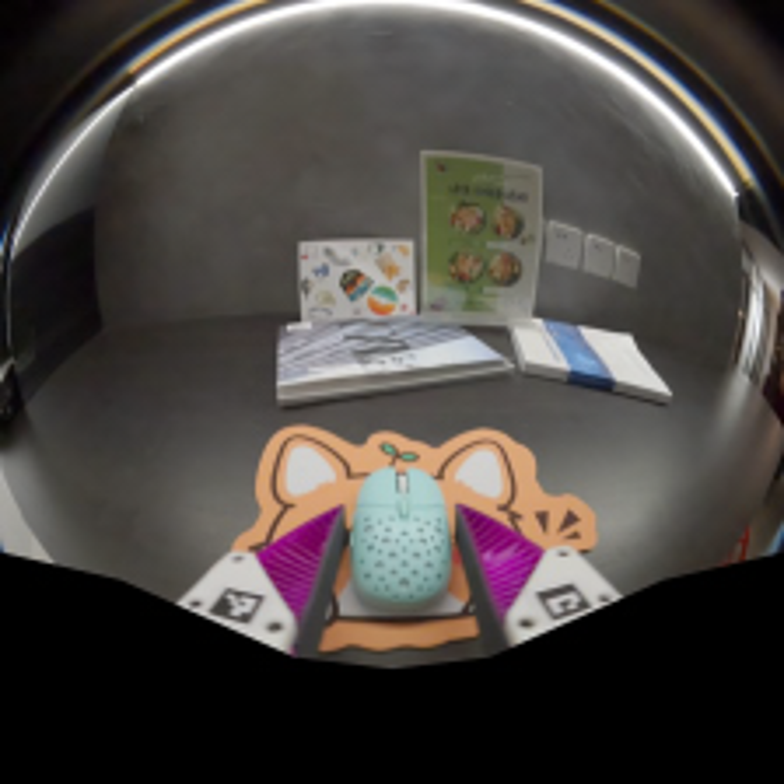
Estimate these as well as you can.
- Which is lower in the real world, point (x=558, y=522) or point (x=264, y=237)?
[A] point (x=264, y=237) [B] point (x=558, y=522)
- [B] point (x=558, y=522)
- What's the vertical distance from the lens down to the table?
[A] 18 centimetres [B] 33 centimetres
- [A] 18 centimetres
